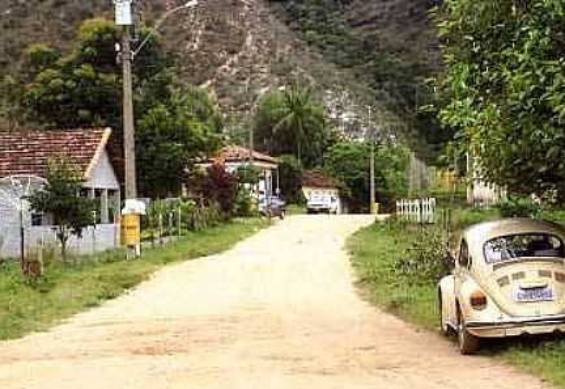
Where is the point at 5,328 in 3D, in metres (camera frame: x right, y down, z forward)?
(-4.36, 2.10, 17.79)

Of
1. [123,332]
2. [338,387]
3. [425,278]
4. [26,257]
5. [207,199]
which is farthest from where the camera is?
[207,199]

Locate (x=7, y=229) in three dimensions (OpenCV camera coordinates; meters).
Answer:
(-8.41, 1.08, 34.36)

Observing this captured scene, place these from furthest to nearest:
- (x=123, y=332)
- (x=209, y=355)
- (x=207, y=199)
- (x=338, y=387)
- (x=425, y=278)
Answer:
(x=207, y=199)
(x=425, y=278)
(x=123, y=332)
(x=209, y=355)
(x=338, y=387)

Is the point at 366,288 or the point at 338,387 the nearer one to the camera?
the point at 338,387

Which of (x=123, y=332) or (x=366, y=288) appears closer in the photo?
(x=123, y=332)

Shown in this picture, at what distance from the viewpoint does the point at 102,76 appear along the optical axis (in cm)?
4894

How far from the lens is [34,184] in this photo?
31.1 m

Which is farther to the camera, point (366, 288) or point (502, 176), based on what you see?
point (366, 288)

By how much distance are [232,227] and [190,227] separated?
192 inches

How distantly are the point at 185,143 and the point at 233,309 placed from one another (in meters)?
29.9

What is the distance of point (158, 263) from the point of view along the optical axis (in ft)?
102

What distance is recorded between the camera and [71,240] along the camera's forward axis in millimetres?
33577

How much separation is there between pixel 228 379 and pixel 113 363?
7.34ft

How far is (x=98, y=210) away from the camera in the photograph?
113ft

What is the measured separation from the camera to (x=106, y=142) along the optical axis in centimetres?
3802

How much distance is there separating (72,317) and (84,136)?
17.6 metres

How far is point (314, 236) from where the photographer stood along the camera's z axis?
44.4 metres

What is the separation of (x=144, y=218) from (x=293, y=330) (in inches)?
1056

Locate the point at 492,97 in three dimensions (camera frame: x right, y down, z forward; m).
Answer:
(2.78, -1.28, 14.91)

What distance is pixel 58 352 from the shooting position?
15.2 m

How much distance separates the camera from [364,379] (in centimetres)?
1206

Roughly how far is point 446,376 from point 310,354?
248 centimetres
